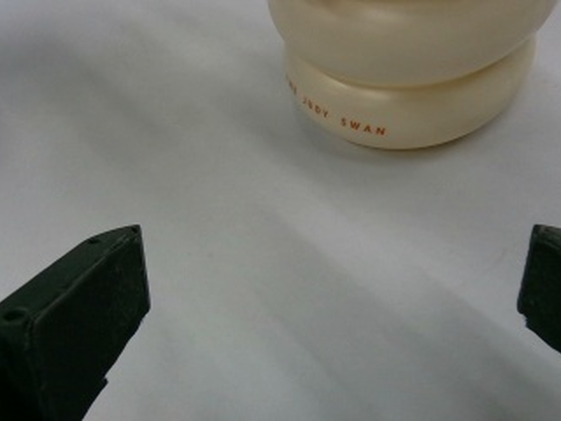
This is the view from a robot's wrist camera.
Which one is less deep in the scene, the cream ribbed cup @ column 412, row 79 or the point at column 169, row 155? The cream ribbed cup @ column 412, row 79.
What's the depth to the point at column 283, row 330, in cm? 13.0 cm.
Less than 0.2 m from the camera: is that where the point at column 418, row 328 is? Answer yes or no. Yes.
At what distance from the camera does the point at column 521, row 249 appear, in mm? 126 mm.
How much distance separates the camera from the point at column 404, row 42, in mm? 110 mm.
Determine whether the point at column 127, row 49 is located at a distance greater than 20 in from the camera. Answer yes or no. No.
